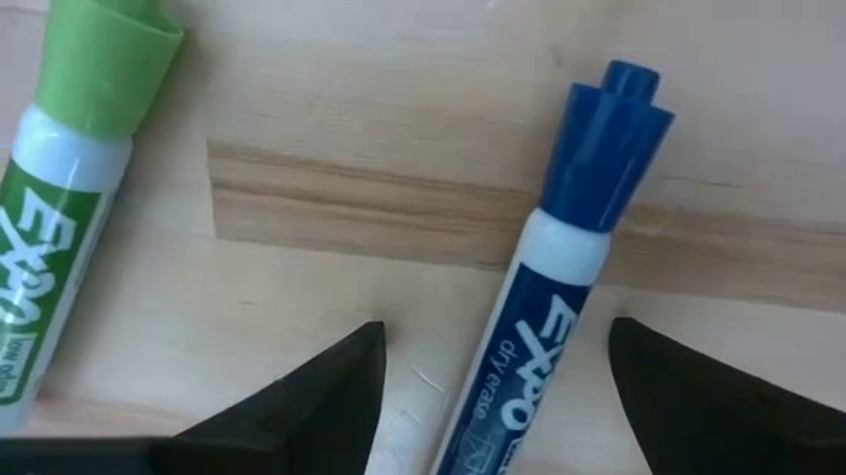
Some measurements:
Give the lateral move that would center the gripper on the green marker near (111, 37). Left 2.6 in
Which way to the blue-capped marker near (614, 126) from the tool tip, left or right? Right
